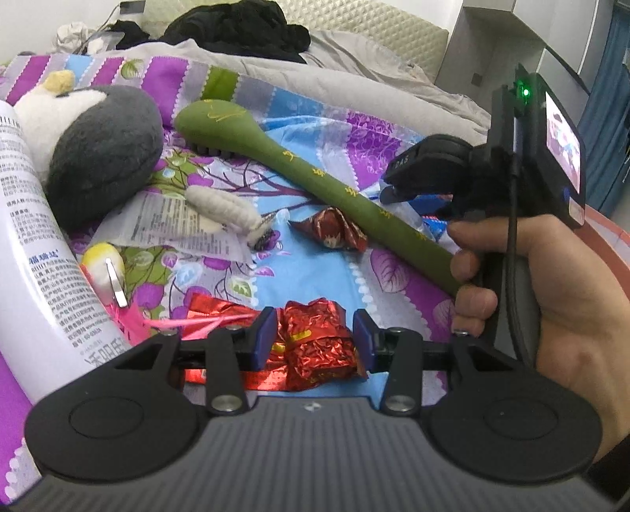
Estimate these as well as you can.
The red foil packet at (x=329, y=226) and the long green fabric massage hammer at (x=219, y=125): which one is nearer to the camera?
The red foil packet.
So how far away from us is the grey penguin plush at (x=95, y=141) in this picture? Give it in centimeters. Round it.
It's 15 cm away.
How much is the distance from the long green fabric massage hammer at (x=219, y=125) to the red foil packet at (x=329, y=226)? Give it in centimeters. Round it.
19 cm or so.
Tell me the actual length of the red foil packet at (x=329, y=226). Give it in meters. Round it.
I'd say 0.05 m.
